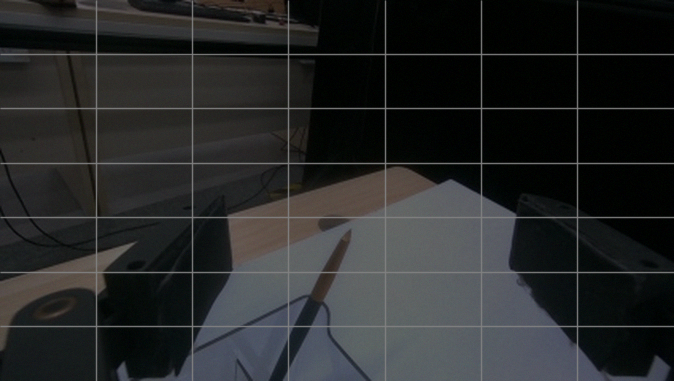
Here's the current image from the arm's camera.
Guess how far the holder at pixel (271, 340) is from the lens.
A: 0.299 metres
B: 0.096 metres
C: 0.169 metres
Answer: C
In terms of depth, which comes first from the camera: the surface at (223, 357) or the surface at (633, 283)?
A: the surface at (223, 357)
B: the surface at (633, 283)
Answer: B
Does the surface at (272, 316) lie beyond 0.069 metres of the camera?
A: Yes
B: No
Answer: A
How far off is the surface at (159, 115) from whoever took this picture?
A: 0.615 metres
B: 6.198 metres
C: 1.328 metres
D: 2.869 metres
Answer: C
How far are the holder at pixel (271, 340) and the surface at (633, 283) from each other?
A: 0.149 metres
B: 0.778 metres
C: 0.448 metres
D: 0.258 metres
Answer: A
